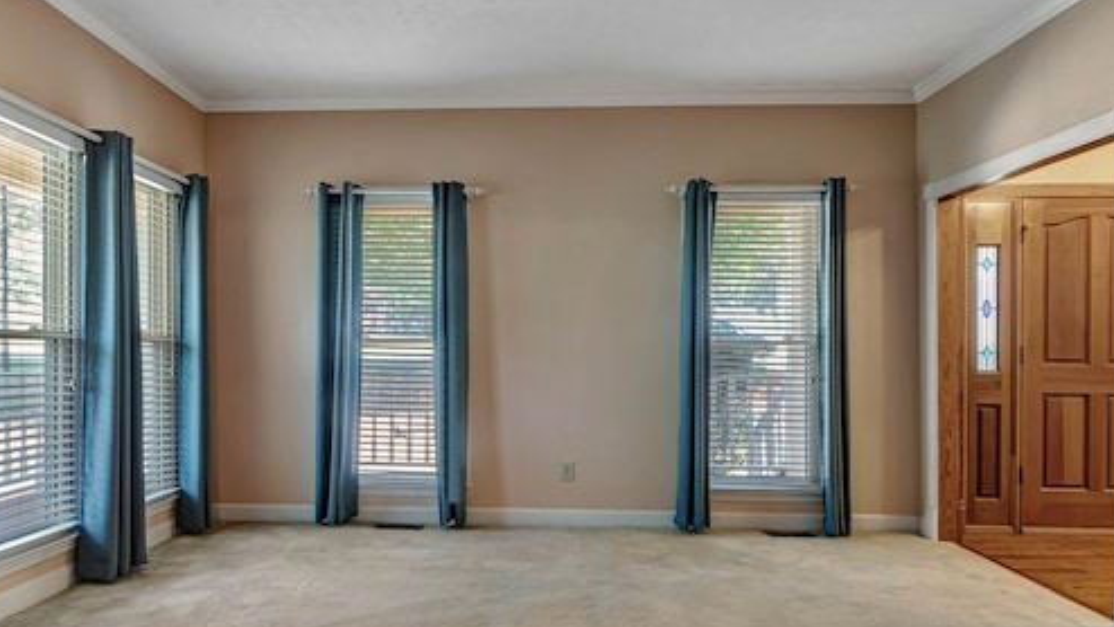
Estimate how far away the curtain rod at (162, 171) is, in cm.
446.7
